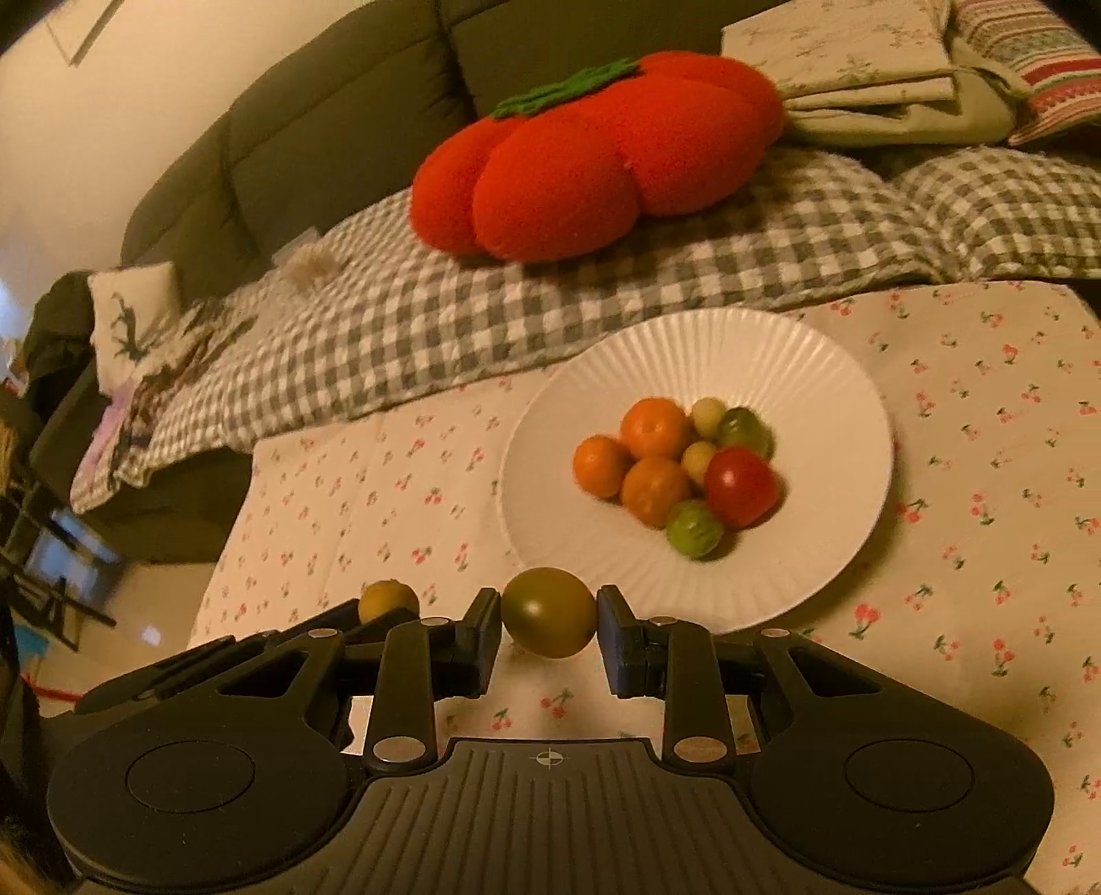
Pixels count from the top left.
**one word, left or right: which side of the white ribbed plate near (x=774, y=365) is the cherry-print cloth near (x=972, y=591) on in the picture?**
right

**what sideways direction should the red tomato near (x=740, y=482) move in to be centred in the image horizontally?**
left

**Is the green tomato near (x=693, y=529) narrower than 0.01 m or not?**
Nope.

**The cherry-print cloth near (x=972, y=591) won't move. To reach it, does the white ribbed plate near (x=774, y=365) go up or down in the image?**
down

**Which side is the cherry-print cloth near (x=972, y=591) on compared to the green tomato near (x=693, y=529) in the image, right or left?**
right

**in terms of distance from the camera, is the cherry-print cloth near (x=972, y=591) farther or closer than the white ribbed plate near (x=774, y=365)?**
closer

